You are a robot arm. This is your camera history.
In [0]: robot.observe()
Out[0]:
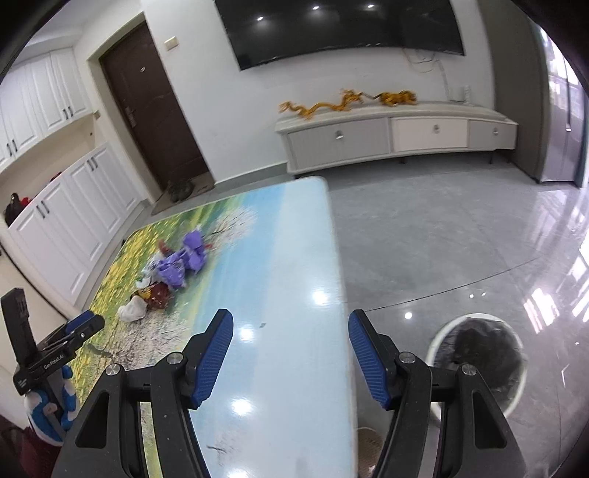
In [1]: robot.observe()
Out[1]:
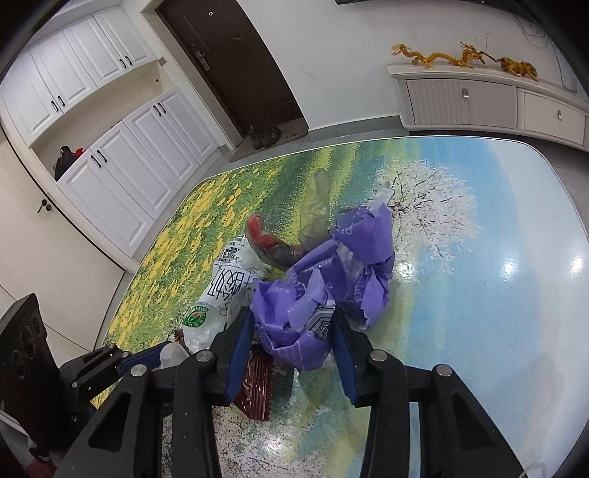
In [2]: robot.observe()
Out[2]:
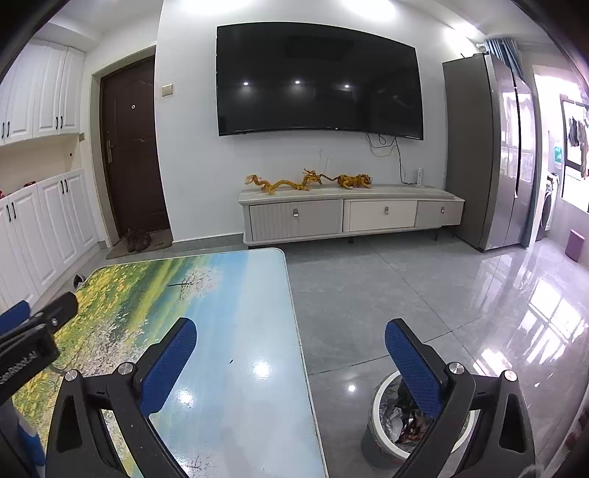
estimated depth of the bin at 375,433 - 12.2 inches
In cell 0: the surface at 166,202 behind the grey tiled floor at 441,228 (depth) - 43.8 inches
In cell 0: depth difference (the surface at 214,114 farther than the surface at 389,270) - 17.4 inches
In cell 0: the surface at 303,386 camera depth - 7.5 inches
